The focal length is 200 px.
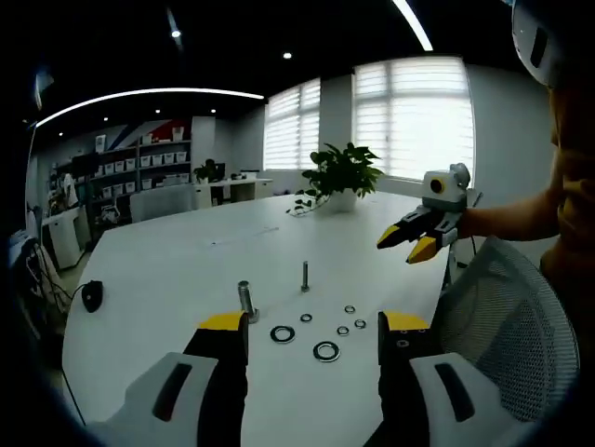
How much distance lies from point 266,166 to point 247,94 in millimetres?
1689

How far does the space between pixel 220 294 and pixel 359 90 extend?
9.857 ft

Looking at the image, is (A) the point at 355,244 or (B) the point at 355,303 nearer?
(B) the point at 355,303

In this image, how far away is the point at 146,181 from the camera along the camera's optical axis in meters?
3.091

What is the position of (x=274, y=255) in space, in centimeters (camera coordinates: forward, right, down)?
(49.3, -8.3, 7.0)

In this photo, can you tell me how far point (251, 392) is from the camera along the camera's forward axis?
15.4 cm

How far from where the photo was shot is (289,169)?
3.562m

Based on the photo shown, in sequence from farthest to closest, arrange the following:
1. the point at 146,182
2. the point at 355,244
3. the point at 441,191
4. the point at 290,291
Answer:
the point at 146,182
the point at 355,244
the point at 290,291
the point at 441,191

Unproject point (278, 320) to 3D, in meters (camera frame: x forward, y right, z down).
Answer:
(0.275, -0.044, 0.141)

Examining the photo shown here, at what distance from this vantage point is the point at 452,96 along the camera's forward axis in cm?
143.1

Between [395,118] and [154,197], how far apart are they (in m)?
2.623

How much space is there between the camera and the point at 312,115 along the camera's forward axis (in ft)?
9.749

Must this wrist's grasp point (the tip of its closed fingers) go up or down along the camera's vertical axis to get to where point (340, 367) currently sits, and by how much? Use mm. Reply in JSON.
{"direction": "down", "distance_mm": 112}

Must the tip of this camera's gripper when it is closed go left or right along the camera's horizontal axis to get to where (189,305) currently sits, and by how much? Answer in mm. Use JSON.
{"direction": "left", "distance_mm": 210}

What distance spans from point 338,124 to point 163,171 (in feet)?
12.360

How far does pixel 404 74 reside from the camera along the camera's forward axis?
1736 mm

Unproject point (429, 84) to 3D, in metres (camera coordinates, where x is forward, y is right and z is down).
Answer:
(1.564, 1.498, -1.757)

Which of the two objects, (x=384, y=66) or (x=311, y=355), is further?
(x=384, y=66)

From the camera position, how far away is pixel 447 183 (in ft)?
0.786

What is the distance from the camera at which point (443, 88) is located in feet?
4.811

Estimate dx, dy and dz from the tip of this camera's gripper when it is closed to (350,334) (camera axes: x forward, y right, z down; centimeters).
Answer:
(13.3, 5.8, 9.4)

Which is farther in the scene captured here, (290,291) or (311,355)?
(290,291)

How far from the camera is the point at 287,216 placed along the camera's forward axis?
88.7cm

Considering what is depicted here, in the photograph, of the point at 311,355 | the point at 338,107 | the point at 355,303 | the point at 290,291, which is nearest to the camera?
the point at 311,355

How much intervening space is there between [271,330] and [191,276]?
0.767ft

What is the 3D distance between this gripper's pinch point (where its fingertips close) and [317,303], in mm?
216

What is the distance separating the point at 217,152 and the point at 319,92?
10.241 feet
